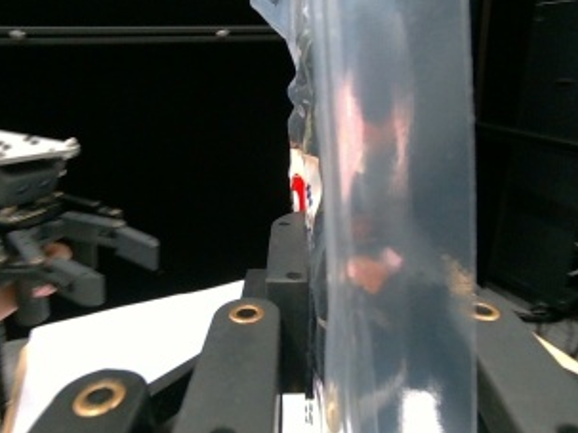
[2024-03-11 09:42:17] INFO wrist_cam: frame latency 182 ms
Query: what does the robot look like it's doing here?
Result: gripping a plastic bag
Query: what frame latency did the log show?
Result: 182 ms
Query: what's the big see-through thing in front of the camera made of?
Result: it looks like clear plastic.
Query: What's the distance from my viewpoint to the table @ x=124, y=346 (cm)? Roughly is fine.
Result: 49
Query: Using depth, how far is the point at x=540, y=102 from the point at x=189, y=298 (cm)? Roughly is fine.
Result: 138
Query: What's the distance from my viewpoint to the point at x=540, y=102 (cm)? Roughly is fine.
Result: 138
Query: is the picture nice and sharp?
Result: not really, it's a bit soft and grainy, with some bright glare near the bottom.
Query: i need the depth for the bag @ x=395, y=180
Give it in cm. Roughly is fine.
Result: 5
